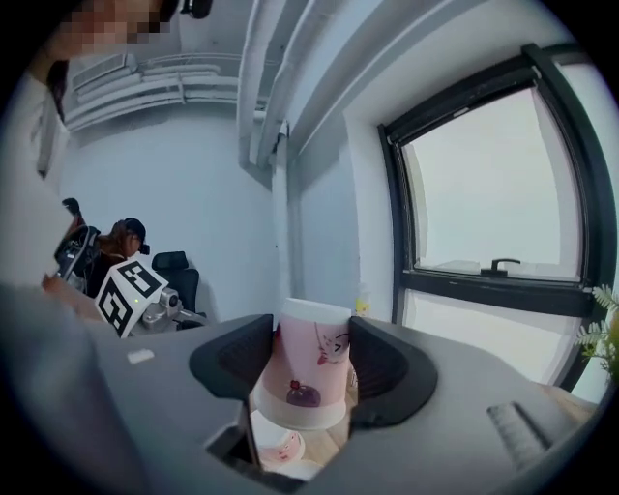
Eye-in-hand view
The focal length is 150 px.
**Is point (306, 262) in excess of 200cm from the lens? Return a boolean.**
False

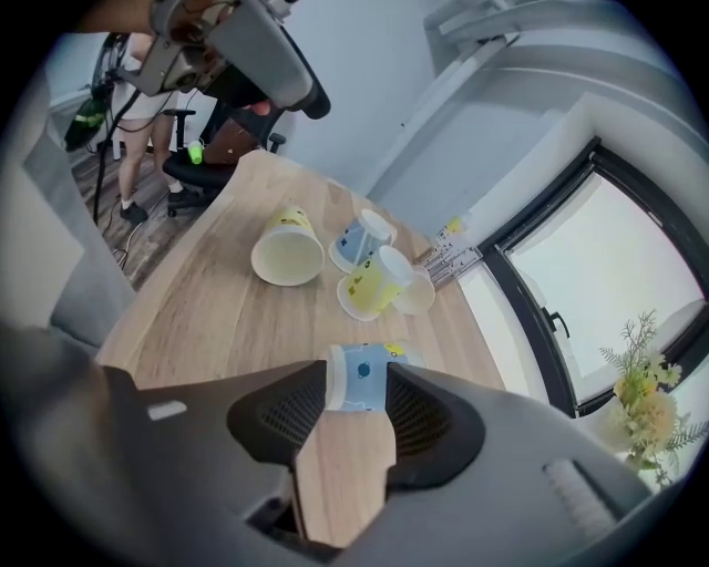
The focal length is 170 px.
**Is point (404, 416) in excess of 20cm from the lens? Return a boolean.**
False

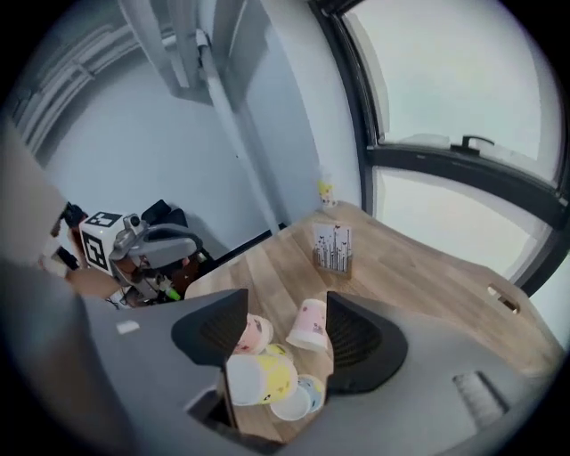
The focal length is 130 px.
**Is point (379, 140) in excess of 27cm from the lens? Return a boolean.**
True

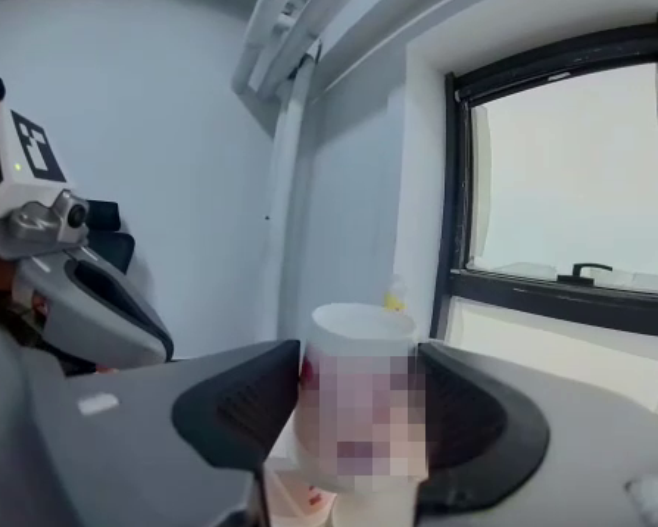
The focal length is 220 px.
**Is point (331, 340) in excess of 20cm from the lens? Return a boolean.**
False

